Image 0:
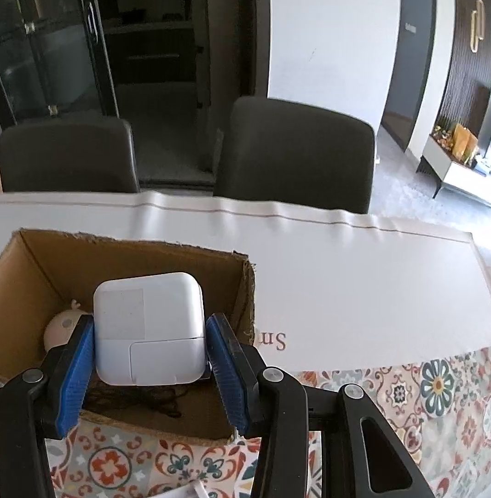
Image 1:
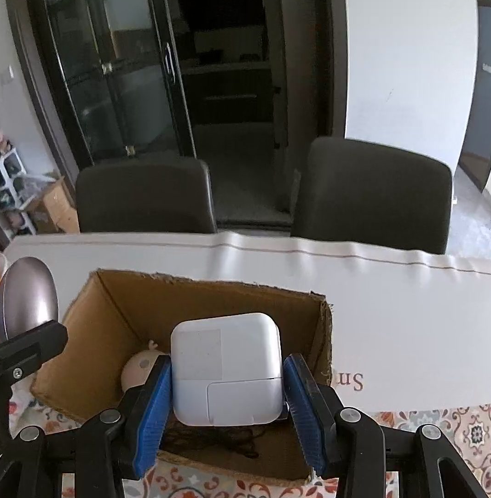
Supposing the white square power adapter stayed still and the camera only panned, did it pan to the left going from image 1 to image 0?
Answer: no
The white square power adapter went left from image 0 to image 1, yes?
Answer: no
